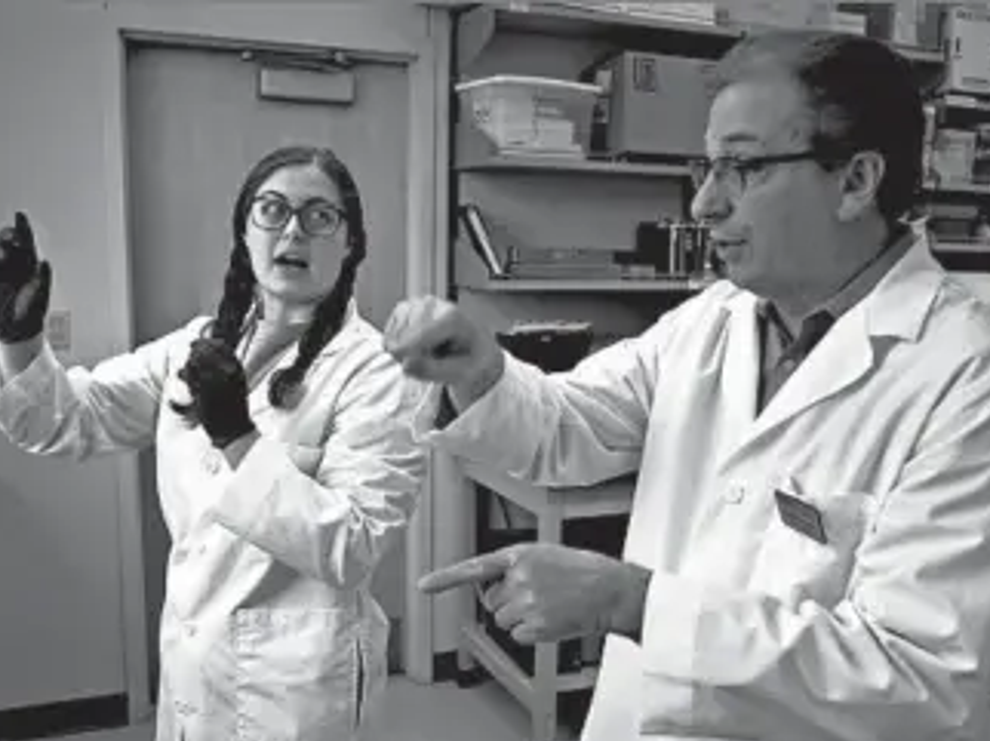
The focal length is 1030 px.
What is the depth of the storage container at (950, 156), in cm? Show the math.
Opposite edges: (952, 128), (952, 185)
True span ~ 18.6 cm
Span in pixels = 185 - 128 = 57 px
Depth = focal length * true span / span in pixels = 1030 * 18.6 / 57 = 336.1 cm
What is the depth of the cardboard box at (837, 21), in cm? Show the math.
Opposite edges: (811, 16), (866, 24)
True span ~ 16.9 cm
Span in pixels = sqrt((866 - 811)**2 + (24 - 16)**2) = 56 px
Depth = focal length * true span / span in pixels = 1030 * 16.9 / 56 = 310.8 cm
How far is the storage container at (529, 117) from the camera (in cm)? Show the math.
Opposite edges: (455, 86), (601, 94)
True span ~ 39.3 cm
Span in pixels = sqrt((601 - 455)**2 + (94 - 86)**2) = 146 px
Depth = focal length * true span / span in pixels = 1030 * 39.3 / 146 = 277.3 cm
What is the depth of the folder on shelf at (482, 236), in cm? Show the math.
Opposite edges: (463, 203), (500, 278)
True span ~ 23.6 cm
Span in pixels = sqrt((500 - 463)**2 + (278 - 203)**2) = 84 px
Depth = focal length * true span / span in pixels = 1030 * 23.6 / 84 = 289.4 cm
